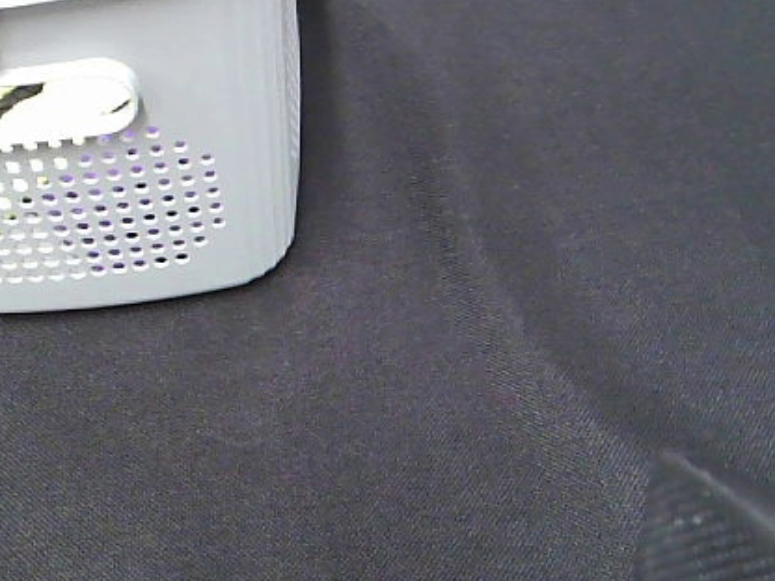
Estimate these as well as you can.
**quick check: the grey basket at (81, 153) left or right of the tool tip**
left

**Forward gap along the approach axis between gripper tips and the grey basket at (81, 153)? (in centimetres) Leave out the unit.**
27.0

